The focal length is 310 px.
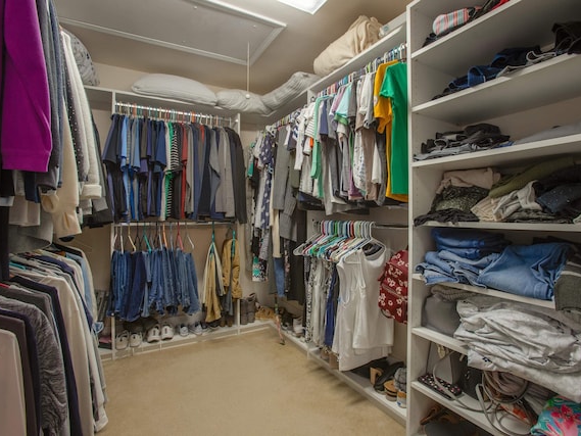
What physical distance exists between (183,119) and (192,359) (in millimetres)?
2169

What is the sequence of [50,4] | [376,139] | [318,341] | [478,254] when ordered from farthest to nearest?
[318,341] → [376,139] → [478,254] → [50,4]

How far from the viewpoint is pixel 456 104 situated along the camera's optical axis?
1416mm

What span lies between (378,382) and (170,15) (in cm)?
277

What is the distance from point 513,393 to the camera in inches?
47.7

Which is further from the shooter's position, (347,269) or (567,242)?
(347,269)

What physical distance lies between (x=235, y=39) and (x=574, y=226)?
2386 millimetres

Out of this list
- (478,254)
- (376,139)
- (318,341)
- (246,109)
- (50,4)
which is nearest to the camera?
(50,4)

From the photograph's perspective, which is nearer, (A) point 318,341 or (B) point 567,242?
(B) point 567,242

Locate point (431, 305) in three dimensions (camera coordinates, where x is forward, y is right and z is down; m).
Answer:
(1.53, 0.71, 0.44)

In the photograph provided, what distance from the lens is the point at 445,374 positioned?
1503 mm

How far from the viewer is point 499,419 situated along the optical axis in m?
1.23

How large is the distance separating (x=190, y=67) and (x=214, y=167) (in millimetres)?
1007

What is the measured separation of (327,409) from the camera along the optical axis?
1.82 m

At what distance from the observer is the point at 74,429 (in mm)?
1177

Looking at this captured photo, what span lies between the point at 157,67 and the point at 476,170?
2.84 meters

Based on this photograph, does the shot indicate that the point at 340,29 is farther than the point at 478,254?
Yes

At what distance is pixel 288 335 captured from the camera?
279cm

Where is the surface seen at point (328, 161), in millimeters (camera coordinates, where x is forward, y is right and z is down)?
(1971, 243, -361)

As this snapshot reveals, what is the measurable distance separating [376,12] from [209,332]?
116 inches

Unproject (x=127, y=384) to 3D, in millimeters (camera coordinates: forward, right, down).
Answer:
(2152, -1132, 1154)

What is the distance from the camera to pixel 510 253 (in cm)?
124

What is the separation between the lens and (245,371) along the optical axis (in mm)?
2296
